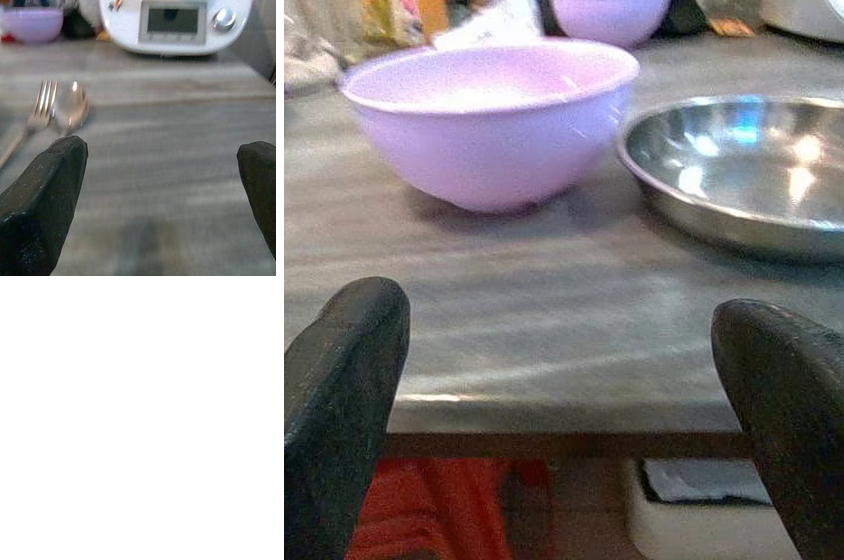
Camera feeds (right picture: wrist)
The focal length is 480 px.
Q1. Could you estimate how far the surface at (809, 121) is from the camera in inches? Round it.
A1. 10

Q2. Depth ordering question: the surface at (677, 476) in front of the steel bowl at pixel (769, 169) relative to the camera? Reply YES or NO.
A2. NO

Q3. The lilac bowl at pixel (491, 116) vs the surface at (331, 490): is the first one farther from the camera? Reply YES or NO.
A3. YES

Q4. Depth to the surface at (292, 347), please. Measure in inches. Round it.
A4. 3

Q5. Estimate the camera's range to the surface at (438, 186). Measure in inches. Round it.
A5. 8

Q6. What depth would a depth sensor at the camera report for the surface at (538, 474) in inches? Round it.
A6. 32

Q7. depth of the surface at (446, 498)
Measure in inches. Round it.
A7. 18

